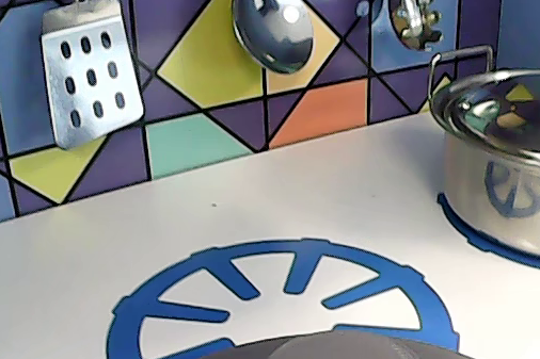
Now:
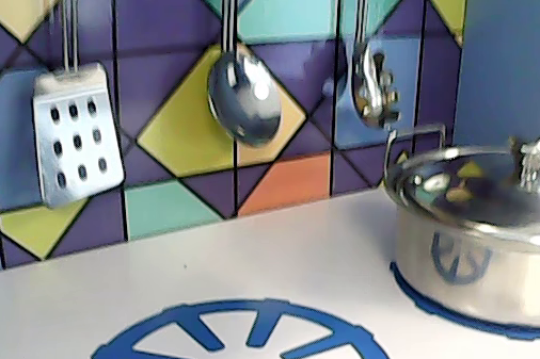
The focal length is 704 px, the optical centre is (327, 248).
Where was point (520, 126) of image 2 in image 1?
out of view
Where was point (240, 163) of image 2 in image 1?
[270, 92]
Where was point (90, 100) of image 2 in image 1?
[103, 31]
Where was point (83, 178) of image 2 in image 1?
[99, 115]
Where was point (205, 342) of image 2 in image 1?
[238, 290]
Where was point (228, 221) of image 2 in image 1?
[259, 154]
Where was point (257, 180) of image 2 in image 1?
[289, 109]
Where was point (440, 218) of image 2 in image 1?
[494, 146]
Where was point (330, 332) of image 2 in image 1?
[375, 275]
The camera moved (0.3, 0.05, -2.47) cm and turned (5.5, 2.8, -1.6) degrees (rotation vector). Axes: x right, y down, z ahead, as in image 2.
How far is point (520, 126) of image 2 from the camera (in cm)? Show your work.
Match in image 1: out of view, so can't triangulate
Depth ~ 38.5 cm
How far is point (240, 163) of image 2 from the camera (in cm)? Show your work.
Match in image 1: (270, 92)
Lens distortion: small
Corrected for the turn = (270, 92) rotated by (-5.5, -2.8, 1.6) degrees = (240, 159)
Disparity in y = 159 - 163 = -4 px, too small to triangulate
Depth ~ 34.5 cm
